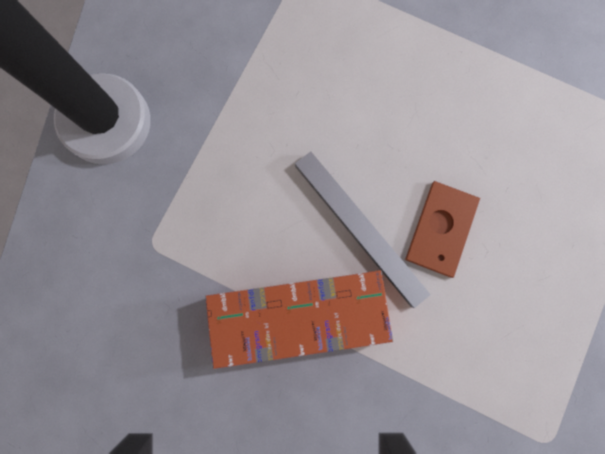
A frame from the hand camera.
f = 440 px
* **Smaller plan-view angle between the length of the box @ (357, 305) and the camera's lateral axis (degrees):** 8 degrees
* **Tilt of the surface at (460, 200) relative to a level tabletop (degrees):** 0 degrees
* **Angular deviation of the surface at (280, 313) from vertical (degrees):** 90 degrees
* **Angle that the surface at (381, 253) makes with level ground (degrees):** 0 degrees
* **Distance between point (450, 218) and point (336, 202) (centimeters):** 11.6 cm
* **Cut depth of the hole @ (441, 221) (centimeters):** 0.6 cm
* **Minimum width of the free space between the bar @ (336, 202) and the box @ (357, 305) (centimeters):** 0.6 cm
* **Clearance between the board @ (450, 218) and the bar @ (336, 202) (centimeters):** 0.5 cm
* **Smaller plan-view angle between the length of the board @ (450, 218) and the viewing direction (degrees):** 19 degrees
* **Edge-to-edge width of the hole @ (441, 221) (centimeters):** 2.4 cm
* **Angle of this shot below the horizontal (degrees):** 81 degrees
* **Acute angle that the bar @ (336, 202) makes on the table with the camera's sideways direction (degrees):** 51 degrees
